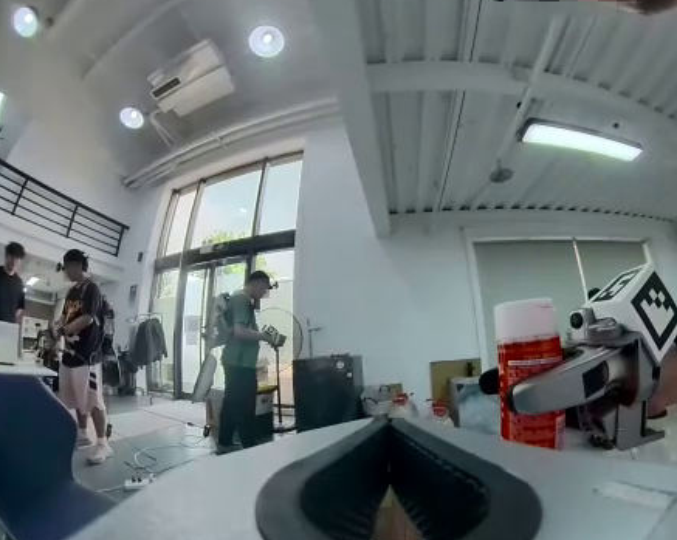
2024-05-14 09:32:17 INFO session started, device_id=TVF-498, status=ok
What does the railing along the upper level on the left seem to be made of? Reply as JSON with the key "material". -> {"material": "metal"}
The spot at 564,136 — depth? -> 1.12 m
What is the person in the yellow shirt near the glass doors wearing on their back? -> The shirt is green, not yellow; they're wearing a backpack.
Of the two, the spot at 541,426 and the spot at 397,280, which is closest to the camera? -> the spot at 541,426
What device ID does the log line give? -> TVF-498
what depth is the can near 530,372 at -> 0.12 m
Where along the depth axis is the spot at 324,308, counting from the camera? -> 3.06 m
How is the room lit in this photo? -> It is lit by daylight from the tall windows along with ceiling lights.
